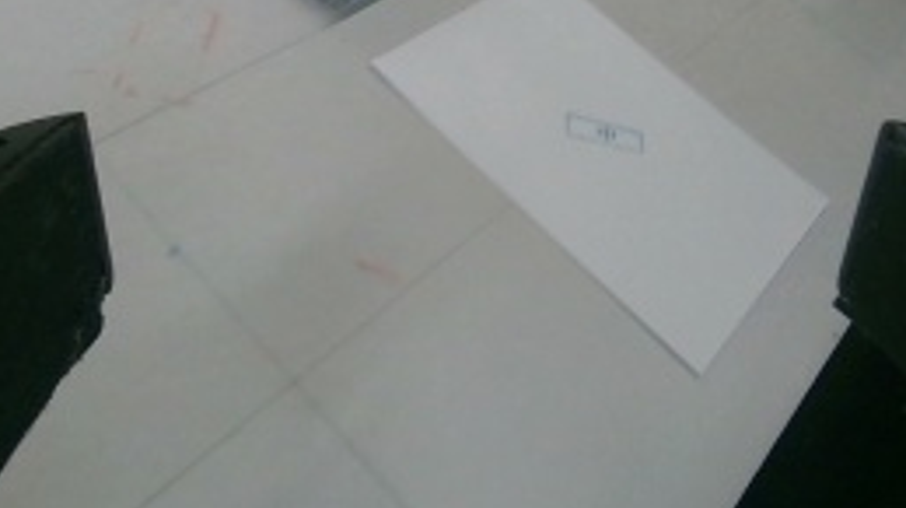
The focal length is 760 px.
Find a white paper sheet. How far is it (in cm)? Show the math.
Position in the image: (648, 183)
Edge pixels: (458, 15), (761, 285)
Span in the image = sqrt((761 - 458)^2 + (285 - 15)^2) = 406 px
Real span: about 14.6 cm
Depth = focal length * real span / span in the image = 760 * 14.6 / 406 = 27.3 cm
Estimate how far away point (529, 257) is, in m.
0.24
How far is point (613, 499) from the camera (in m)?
0.20
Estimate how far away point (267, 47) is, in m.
0.26
